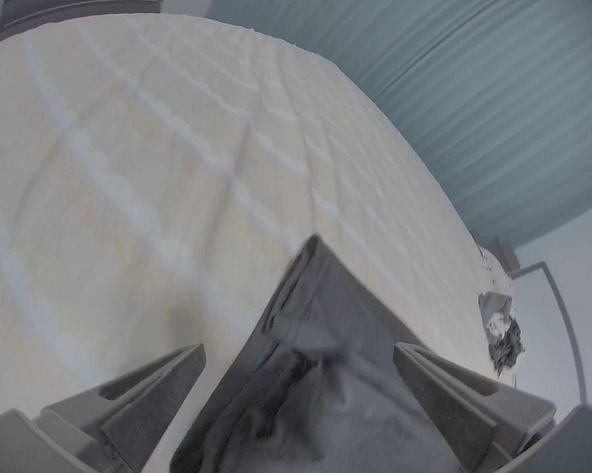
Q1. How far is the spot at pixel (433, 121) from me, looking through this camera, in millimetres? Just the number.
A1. 1142

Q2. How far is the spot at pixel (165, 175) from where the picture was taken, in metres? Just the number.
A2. 0.127

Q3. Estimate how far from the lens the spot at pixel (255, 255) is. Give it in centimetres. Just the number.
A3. 14.7

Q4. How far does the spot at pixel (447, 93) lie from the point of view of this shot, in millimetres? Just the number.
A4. 996

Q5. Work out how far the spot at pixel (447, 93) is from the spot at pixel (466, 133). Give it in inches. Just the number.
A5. 11.8

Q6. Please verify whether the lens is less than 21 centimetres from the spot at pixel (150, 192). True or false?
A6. true

